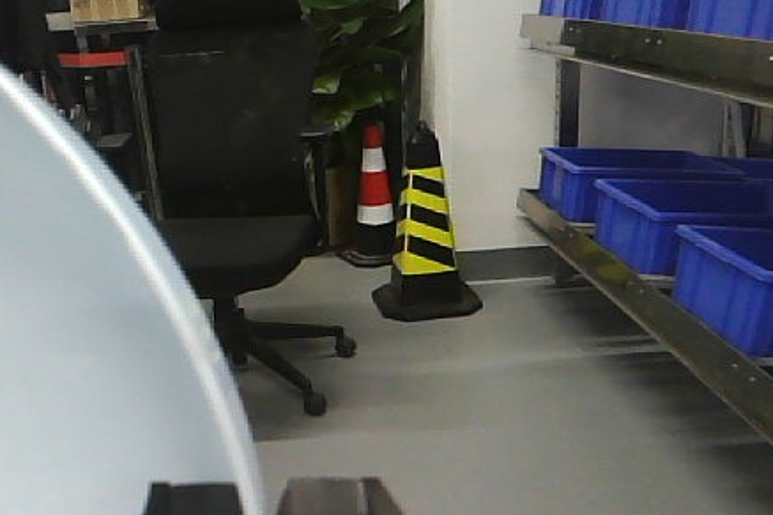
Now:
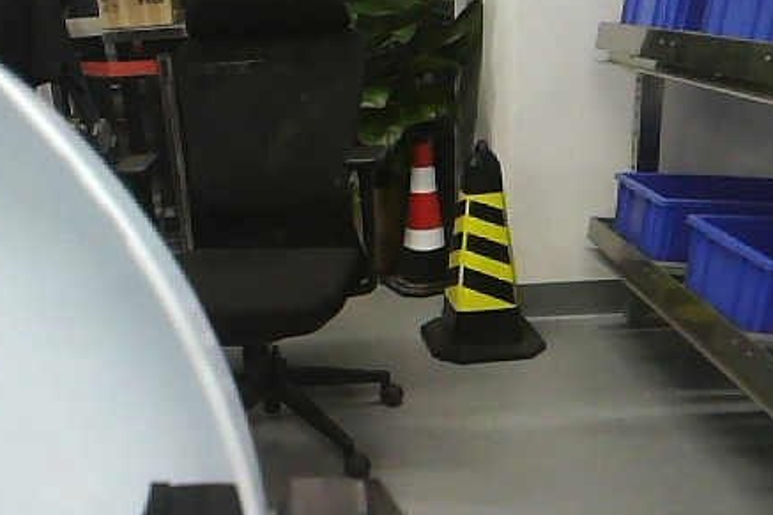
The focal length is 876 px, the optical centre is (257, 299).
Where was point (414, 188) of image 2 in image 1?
[365, 168]
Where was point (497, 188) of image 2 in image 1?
[436, 163]
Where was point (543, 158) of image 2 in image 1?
[478, 136]
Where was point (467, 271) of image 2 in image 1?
[412, 238]
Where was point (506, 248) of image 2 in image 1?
[446, 217]
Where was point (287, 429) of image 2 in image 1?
[253, 378]
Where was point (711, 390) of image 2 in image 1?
[624, 336]
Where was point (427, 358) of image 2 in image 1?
[378, 318]
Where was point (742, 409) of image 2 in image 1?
[648, 350]
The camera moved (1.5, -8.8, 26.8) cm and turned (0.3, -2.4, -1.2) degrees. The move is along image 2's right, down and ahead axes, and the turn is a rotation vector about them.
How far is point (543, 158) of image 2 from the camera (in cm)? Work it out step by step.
Match in image 1: (478, 136)
Lens distortion: small
Without the rotation = (478, 136) rotated by (-0.3, 2.4, 1.2) degrees = (521, 144)
Disparity in x = 521 - 543 = -22 px
Pixels from centre = 521 - 257 = 264 px
Depth = (focal length · move right - pixels from centre · move ahead) / disparity = (876 · 1.5 - 264 · 26.8) / (-22) = (1314 - 7075.2) / (-22) = -5761.2 / (-22) = 261.9 cm
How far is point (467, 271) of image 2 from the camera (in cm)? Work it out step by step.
Match in image 1: (412, 238)
Lens distortion: small
Without the rotation = (412, 238) rotated by (-0.3, 2.4, 1.2) degrees = (451, 246)
Disparity in y = 246 - 271 = -25 px
Pixels from centre = 246 - 299 = -53 px
Depth = (focal length · move down - pixels from centre · move ahead) / disparity = (876 · (-8.8) - (-53) · 26.8) / (-25) = (-7708.8 - (-1420.4)) / (-25) = -6288.4 / (-25) = 251.5 cm
